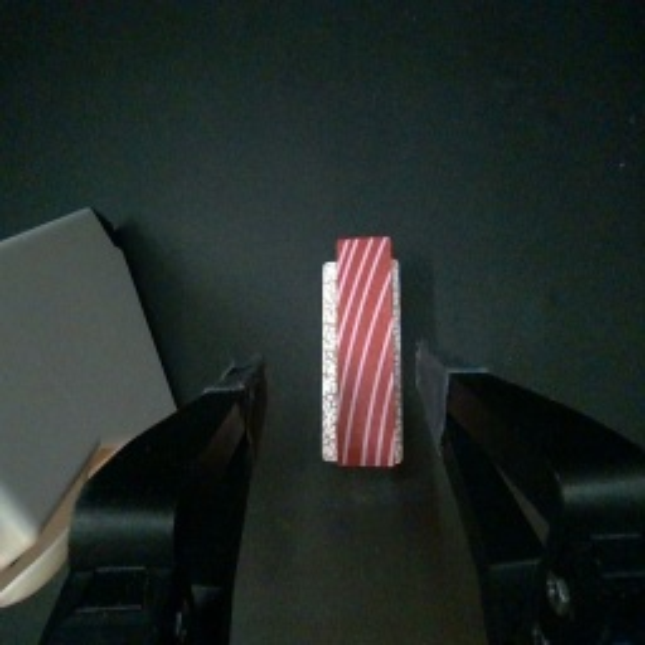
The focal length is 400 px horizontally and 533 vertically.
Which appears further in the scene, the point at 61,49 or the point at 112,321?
the point at 61,49

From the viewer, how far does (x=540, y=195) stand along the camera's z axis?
20.0cm

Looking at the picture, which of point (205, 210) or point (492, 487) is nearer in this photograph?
point (492, 487)

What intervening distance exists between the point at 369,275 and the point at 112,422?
0.414 ft

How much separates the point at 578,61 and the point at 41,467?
0.28 m

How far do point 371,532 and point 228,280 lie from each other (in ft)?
0.43

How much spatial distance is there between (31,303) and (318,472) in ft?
0.47

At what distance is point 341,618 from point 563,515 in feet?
0.52

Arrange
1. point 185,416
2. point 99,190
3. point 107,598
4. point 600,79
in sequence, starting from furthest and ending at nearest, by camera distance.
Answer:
point 99,190 > point 600,79 > point 185,416 > point 107,598

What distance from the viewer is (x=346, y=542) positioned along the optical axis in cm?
20.2

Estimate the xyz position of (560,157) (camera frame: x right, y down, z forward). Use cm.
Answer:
(12.0, -6.2, 20.0)

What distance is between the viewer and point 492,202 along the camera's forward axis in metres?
0.20

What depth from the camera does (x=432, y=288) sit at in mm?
207

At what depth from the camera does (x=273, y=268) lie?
0.23m

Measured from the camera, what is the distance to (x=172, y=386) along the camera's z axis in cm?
23.3

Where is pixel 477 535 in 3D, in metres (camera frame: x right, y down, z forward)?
(0.041, 0.043, 0.106)

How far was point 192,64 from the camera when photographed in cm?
25.7

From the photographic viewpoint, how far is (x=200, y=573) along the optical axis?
0.10 meters

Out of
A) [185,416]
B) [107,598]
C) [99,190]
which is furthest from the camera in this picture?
[99,190]

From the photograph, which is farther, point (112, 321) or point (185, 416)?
point (112, 321)

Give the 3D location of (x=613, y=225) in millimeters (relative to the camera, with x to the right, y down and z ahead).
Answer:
(141, -35, 191)

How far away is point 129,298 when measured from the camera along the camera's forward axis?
0.757ft

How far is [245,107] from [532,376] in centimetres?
19.9
